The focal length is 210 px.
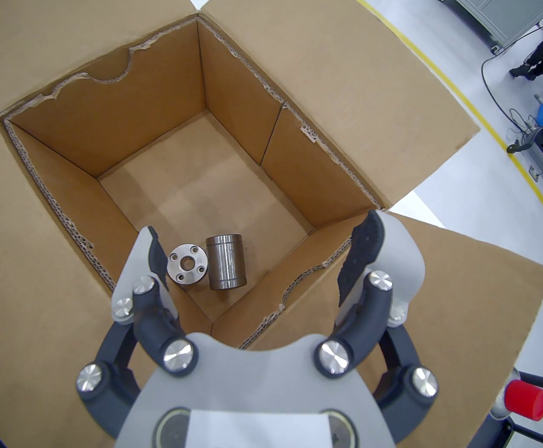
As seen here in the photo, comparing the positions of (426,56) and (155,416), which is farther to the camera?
(426,56)

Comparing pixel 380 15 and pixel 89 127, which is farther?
pixel 380 15

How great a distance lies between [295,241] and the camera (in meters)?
0.344

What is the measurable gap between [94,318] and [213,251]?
143mm

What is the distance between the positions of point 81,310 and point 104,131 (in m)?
0.227

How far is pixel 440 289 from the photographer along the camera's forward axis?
0.442 feet

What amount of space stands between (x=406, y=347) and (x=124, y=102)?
34.3 cm

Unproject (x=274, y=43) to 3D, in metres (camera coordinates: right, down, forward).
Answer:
(0.002, -0.189, 0.198)

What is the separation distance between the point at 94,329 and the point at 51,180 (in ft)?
0.464

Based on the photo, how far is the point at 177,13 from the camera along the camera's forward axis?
0.653ft

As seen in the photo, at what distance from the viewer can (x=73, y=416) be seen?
0.120 m

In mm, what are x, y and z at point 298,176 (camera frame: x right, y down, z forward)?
(35, -66, 286)

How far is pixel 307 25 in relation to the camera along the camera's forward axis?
0.193 m

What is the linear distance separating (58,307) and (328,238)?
251 mm

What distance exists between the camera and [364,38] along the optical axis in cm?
18.8

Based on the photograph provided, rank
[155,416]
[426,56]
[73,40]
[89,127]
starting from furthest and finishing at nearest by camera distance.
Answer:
[426,56] > [89,127] > [73,40] > [155,416]

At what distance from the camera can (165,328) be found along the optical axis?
6.7 centimetres

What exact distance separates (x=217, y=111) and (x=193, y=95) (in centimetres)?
4.2

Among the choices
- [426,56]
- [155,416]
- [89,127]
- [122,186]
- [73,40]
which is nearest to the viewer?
[155,416]

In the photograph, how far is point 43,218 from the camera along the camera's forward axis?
142 millimetres

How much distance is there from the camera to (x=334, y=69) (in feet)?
0.640

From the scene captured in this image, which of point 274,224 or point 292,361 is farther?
point 274,224

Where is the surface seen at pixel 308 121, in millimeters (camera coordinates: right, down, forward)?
(36, -106, 206)
